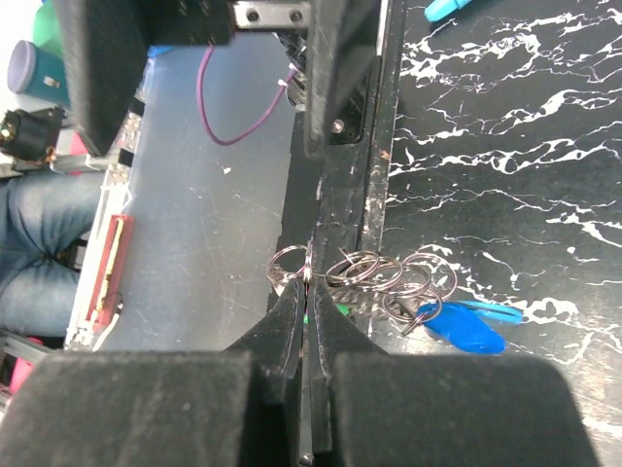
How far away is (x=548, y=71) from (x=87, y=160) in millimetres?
832

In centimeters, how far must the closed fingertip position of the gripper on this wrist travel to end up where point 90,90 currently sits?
10.1

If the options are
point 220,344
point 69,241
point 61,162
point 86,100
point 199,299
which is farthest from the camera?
point 69,241

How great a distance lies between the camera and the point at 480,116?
1.437 feet

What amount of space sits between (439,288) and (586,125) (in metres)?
0.223

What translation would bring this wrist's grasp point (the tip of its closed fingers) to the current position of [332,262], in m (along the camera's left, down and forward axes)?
(-0.029, 0.012, 0.348)

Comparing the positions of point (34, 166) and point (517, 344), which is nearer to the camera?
point (517, 344)

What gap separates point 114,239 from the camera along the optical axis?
0.682m

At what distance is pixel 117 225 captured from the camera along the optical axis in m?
0.688

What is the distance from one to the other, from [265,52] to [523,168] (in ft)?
1.469

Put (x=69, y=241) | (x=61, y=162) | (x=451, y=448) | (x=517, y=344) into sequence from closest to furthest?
1. (x=451, y=448)
2. (x=517, y=344)
3. (x=61, y=162)
4. (x=69, y=241)

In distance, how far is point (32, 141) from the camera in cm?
85.6

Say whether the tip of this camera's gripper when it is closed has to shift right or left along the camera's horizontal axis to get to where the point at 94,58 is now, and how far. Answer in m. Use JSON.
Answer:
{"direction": "left", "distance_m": 0.070}

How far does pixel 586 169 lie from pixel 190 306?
548mm

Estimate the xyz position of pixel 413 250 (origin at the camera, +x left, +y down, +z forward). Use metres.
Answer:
(-0.119, 0.015, 0.446)

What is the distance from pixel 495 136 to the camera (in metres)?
0.426

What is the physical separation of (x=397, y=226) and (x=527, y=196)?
14.2 centimetres

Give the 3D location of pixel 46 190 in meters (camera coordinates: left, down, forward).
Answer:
(0.625, -0.111, 0.887)

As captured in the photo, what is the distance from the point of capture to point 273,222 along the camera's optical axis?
554 mm

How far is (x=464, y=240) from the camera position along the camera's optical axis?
420mm

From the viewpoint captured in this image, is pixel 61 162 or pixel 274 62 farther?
pixel 61 162

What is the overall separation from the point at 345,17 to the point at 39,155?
99.1 centimetres

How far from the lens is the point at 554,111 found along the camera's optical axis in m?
0.401

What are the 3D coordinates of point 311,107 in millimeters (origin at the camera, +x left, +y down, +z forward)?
(0, -41, 121)

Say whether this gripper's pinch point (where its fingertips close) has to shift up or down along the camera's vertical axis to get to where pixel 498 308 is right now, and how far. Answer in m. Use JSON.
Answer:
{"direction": "down", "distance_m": 0.052}

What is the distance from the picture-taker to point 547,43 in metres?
0.418

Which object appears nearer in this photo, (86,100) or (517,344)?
(86,100)
